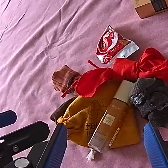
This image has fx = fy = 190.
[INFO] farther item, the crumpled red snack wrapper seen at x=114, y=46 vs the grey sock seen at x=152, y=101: the crumpled red snack wrapper
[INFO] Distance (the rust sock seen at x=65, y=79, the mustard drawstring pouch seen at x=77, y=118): 0.087 m
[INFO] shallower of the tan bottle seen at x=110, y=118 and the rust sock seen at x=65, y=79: the tan bottle
